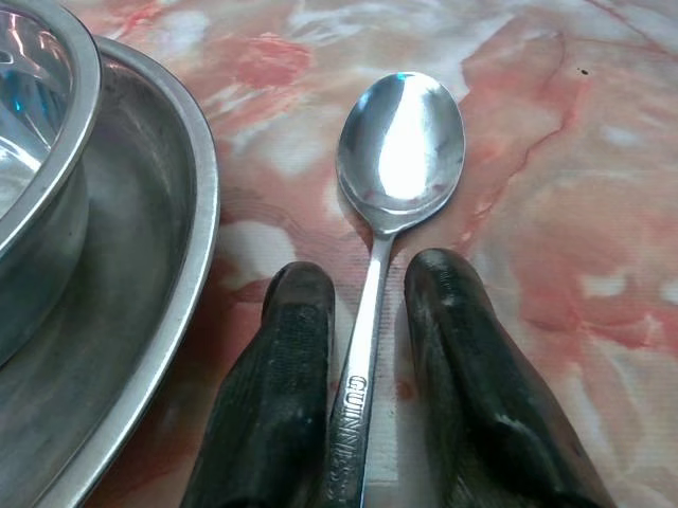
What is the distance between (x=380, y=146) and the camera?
136mm

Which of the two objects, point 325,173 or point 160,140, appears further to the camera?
point 325,173

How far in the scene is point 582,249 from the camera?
0.126 metres

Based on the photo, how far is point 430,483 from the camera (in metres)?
0.090

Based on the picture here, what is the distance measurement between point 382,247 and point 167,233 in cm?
6.1

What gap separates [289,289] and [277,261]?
0.037 m

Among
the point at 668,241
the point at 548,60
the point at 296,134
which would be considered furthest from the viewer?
the point at 548,60

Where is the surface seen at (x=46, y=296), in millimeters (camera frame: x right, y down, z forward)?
(-72, 11, 104)

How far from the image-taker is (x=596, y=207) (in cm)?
13.6

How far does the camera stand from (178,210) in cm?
11.8

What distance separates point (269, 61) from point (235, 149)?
0.189 ft

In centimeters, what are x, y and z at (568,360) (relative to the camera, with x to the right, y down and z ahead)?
(5.8, 2.7, 10.7)

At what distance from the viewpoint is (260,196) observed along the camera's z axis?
140 mm

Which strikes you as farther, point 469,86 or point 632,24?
point 632,24

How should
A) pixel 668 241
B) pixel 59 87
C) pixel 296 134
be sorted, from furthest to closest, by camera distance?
pixel 296 134 → pixel 668 241 → pixel 59 87

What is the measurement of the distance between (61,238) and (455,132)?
0.382 ft

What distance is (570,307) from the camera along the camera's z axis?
0.115 meters

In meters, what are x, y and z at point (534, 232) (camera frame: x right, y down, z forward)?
(0.060, -0.007, 0.130)

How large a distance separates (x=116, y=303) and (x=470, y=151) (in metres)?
0.123

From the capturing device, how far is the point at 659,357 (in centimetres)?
10.8

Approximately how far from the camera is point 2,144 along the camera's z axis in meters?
0.124

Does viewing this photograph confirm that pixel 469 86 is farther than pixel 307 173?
Yes

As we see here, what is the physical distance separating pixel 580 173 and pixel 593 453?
3.61 inches
